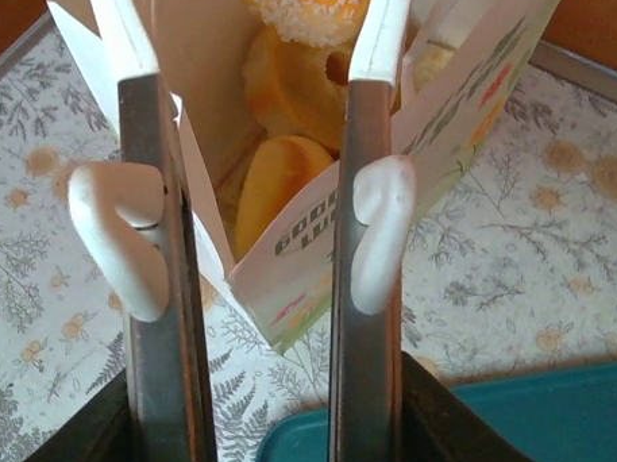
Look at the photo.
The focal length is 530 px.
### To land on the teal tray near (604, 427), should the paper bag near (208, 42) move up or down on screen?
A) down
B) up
A)

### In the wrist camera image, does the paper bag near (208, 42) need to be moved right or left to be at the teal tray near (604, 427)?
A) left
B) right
B)

